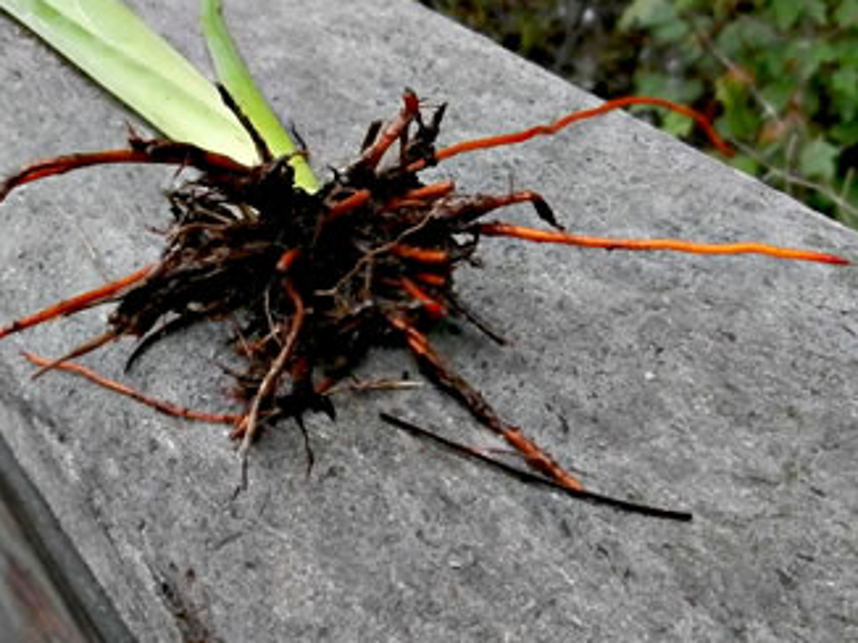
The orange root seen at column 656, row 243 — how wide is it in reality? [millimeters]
About 3 millimeters.

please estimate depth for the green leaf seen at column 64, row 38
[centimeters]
About 49.9 centimeters.

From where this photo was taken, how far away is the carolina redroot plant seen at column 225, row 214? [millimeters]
About 407 millimeters.

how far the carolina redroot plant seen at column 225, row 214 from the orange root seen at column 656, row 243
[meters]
About 0.092 meters.

